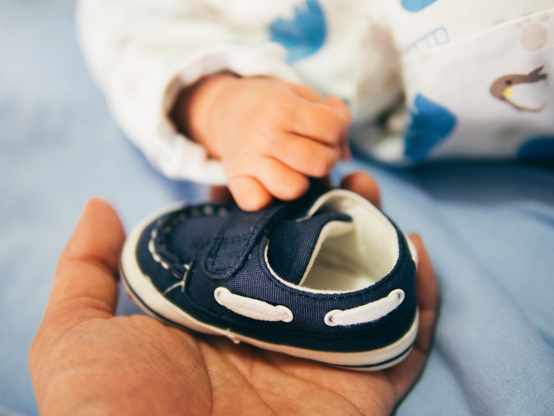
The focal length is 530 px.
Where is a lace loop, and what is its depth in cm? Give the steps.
Location: (365, 311)
Opposite edges: (326, 323), (404, 297)
Span in pixels = sqrt((404 - 326)^2 + (323 - 297)^2) = 82 px
True span ≈ 2.7 cm
Distance from the camera = focal length * true span / span in pixels = 530 * 2.7 / 82 = 17.5 cm
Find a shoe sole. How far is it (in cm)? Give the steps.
Location: (186, 320)
Opposite edges: (119, 272), (392, 365)
Span in pixels = sqrt((392 - 119)^2 + (365 - 272)^2) = 288 px
True span ≈ 11.2 cm
Distance from the camera = focal length * true span / span in pixels = 530 * 11.2 / 288 = 20.6 cm
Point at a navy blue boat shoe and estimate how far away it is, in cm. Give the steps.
Location: (282, 278)
Opposite edges: (123, 253), (413, 295)
Span in pixels = sqrt((413 - 123)^2 + (295 - 253)^2) = 293 px
True span ≈ 10.8 cm
Distance from the camera = focal length * true span / span in pixels = 530 * 10.8 / 293 = 19.5 cm
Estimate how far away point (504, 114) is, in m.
0.23
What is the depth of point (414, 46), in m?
0.23
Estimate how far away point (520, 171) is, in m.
0.27
